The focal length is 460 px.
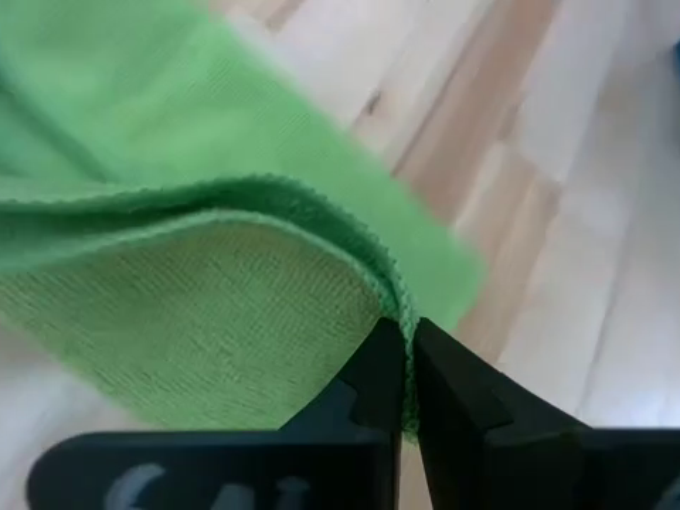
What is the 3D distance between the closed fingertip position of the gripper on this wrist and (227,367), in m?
0.069

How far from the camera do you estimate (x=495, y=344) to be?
0.189 metres

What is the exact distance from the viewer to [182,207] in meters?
0.158

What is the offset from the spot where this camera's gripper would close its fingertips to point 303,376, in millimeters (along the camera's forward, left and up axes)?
(43, 27, -20)

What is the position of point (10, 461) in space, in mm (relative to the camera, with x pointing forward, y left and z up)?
(131, 93, -58)

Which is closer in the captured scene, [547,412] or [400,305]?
[547,412]

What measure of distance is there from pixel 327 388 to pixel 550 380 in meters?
0.157

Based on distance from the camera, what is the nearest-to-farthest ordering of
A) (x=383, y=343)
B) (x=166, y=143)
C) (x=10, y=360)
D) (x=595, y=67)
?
(x=383, y=343) < (x=10, y=360) < (x=166, y=143) < (x=595, y=67)

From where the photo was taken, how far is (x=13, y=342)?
14.0cm

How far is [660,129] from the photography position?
0.266 m

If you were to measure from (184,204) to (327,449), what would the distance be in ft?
0.450

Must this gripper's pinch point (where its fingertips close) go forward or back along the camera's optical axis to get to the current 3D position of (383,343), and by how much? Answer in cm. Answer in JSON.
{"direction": "back", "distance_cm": 2.0}

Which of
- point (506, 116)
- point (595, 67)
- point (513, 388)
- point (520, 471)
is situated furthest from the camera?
point (595, 67)

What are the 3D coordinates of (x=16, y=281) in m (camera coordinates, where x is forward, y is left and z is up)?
(0.141, 0.098, -0.008)

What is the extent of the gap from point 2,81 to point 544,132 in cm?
23.3

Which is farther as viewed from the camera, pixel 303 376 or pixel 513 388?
pixel 303 376

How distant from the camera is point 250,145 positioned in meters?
0.181

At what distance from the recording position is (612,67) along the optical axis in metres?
0.270

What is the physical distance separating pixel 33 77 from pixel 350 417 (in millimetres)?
165

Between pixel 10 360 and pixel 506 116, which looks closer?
pixel 10 360

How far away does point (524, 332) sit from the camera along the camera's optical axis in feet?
0.641

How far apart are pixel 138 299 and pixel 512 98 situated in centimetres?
20.0

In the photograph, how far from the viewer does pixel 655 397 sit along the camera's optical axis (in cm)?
20.7

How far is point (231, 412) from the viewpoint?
0.149 meters

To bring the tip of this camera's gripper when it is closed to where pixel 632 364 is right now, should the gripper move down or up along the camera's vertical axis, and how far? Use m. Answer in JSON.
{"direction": "down", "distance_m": 0.032}

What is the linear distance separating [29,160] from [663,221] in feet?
0.965

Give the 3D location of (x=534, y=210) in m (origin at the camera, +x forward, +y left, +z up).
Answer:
(0.217, -0.094, 0.022)
